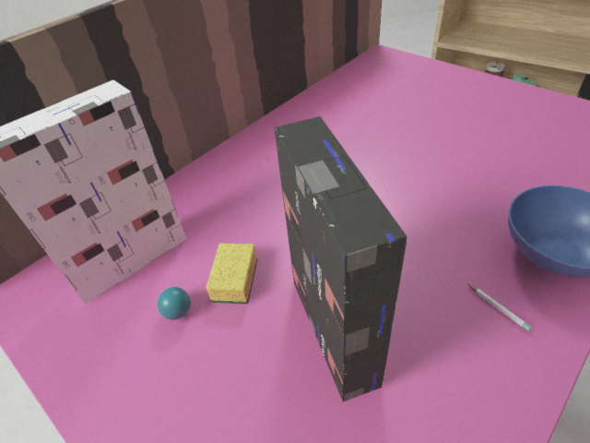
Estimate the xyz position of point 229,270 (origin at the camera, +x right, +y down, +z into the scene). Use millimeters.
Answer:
(-104, 78, 672)

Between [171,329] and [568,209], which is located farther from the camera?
[568,209]

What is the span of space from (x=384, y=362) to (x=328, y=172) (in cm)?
24.8

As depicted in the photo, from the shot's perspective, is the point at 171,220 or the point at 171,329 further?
the point at 171,220

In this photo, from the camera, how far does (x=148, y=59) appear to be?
765 mm

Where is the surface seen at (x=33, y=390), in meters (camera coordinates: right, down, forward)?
(-0.368, 0.238, 0.599)

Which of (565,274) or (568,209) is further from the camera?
(568,209)

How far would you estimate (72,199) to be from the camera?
591 mm

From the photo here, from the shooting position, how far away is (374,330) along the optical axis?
44.9 centimetres

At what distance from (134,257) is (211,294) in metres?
0.160

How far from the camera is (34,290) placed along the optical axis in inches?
28.58

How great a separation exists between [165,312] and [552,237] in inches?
25.26

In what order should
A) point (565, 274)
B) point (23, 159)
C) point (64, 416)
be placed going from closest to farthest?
point (23, 159), point (64, 416), point (565, 274)

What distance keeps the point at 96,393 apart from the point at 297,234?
0.359 m

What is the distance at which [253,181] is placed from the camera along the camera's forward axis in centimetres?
88.6

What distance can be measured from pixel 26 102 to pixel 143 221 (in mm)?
246

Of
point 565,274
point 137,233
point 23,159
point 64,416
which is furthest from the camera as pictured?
point 137,233

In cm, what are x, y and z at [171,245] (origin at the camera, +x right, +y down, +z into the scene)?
(-22.1, 4.2, 76.5)

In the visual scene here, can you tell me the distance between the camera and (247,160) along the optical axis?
939 millimetres

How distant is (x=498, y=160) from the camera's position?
87.6 centimetres

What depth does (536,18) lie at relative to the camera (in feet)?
5.209

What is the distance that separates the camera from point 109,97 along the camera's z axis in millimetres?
565

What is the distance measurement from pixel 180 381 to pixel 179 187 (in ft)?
1.395
